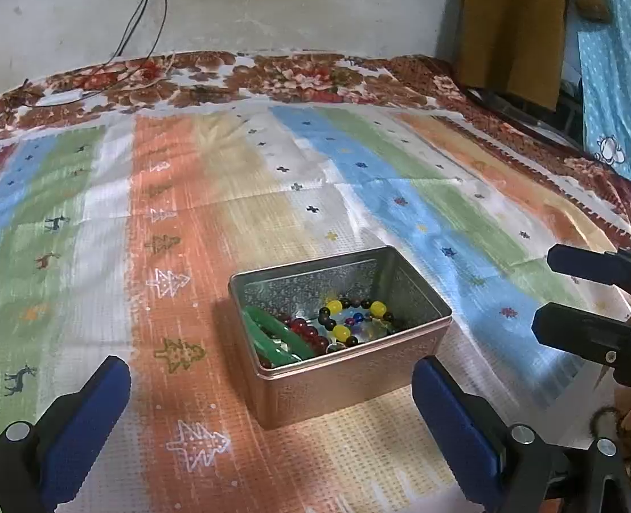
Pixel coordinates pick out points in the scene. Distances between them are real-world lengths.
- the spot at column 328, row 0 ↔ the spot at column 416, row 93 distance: 46.2 centimetres.
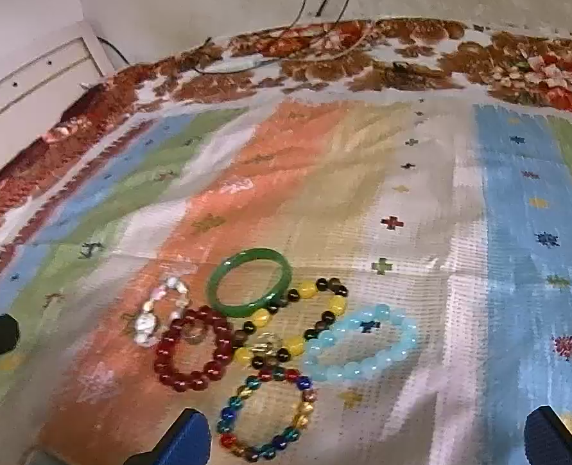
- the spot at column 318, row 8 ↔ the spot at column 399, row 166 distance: 73.0 centimetres.
